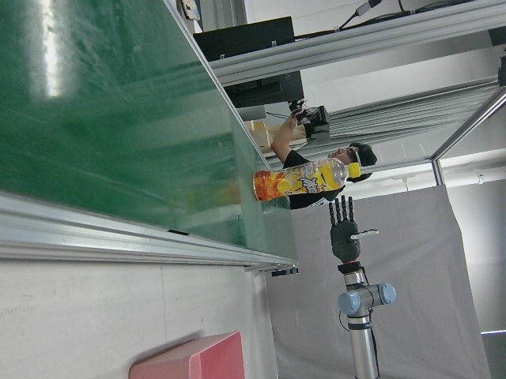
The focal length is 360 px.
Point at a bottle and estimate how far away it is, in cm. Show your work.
Position in the image: (315, 177)
Edge pixels: (304, 164), (309, 192)
Span in the image = √((309 − 304)² + (192 − 164)²) = 28 px
Real span ≈ 6.5 cm
Distance from the camera = focal length × real span ÷ span in the image = 360 × 6.5 ÷ 28 = 83.6 cm
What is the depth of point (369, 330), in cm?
126.7
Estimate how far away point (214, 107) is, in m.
0.524
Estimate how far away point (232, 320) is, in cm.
114.4
